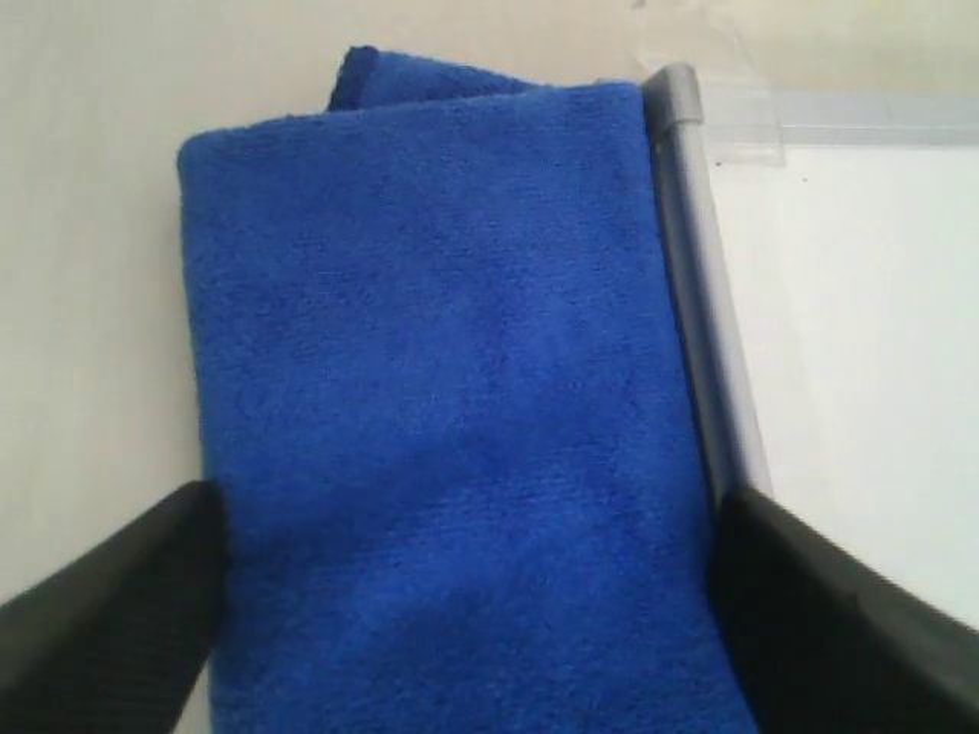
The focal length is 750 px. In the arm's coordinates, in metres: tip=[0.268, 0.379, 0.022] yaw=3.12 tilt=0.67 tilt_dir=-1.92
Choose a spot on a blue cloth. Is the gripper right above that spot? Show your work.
Blue cloth: at (445, 384)
Spot straight below the gripper: (483, 537)
Offset right in the picture ≈ -0.008 m
Offset up in the picture ≈ 0.023 m
Picture right, in the arm's axes = (cos(yaw), sin(yaw)) = (cos(3.12), sin(3.12)) = (-1.000, 0.022)
Picture up, in the arm's axes = (-sin(yaw), cos(yaw)) = (-0.022, -1.000)
Move = offset right × picture right + offset up × picture up = -0.008 × (-1.000, 0.022) + 0.023 × (-0.022, -1.000) = (0.007, -0.023) m
Goal = tip + move = (0.268, 0.379) + (0.007, -0.023) = (0.275, 0.356) m
Distance to move = √(0.007² + (-0.023)²) = 0.024 m
Lined up (within 0.02 m)? 0.024 ≥ 0.02, so no
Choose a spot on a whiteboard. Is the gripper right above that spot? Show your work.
Whiteboard: at (857, 306)
Spot straight below the gripper: (483, 537)
Offset right in the picture ≈ 0.094 m
Offset up in the picture ≈ 0.054 m
Picture right, in the arm's axes = (cos(yaw), sin(yaw)) = (cos(3.12), sin(3.12)) = (-1.000, 0.022)
Picture up, in the arm's axes = (-sin(yaw), cos(yaw)) = (-0.022, -1.000)
Move = offset right × picture right + offset up × picture up = 0.094 × (-1.000, 0.022) + 0.054 × (-0.022, -1.000) = (-0.095, -0.052) m
Goal = tip + move = (0.268, 0.379) + (-0.095, -0.052) = (0.173, 0.327) m
Distance to move = √((-0.095)² + (-0.052)²) = 0.108 m
Lined up (within 0.02 m)? 0.108 ≥ 0.02, so no
